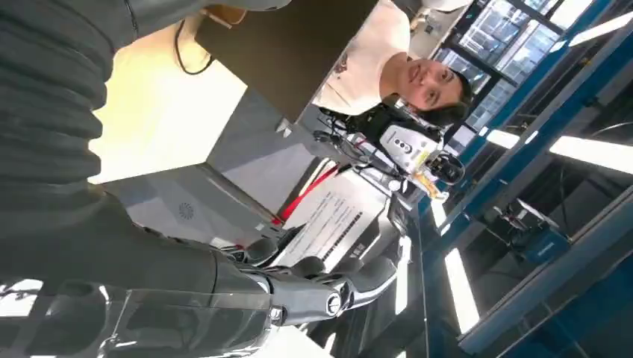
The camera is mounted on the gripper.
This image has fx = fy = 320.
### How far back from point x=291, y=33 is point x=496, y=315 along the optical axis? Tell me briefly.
Close to 187 centimetres.

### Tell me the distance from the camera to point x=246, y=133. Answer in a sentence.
I'd estimate 300 centimetres.

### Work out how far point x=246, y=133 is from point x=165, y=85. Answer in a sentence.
That's roughly 252 centimetres.

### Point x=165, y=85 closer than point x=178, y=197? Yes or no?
Yes.

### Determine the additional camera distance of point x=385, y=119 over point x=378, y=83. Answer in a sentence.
The gap is 110 centimetres.

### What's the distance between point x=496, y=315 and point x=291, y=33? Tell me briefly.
Close to 255 centimetres.

